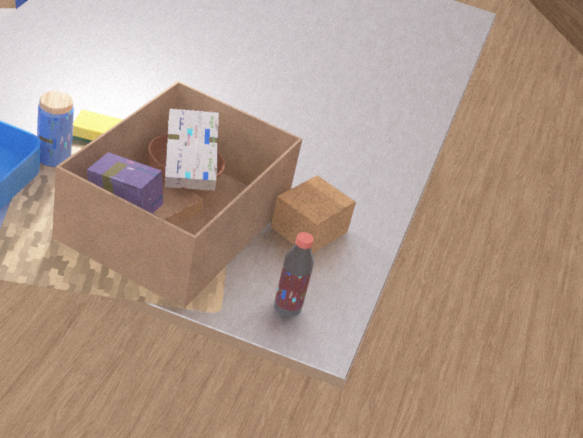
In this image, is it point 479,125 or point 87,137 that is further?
point 479,125

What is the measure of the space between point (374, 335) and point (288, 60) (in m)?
0.857

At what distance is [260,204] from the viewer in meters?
2.021

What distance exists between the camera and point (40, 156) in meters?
2.121

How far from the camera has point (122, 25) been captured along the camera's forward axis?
2.628 metres

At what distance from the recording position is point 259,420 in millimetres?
2678

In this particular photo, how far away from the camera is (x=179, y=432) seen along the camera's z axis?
260.0 centimetres

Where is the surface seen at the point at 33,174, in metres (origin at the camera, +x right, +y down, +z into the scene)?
(-0.520, -0.090, 2.087)

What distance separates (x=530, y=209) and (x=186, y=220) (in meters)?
1.875

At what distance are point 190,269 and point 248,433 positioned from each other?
92.9 cm

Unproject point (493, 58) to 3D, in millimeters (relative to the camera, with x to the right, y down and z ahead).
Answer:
(870, -691, 4454)

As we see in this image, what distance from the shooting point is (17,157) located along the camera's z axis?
213.5cm

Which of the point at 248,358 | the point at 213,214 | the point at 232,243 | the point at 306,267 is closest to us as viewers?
the point at 306,267

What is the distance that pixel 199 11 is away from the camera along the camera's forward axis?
2.761m

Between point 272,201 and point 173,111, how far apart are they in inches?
10.52

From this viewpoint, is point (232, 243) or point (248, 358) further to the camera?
point (248, 358)

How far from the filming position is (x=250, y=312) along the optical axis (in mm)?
1915

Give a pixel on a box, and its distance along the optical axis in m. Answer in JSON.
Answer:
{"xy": [128, 181], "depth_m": 1.850}
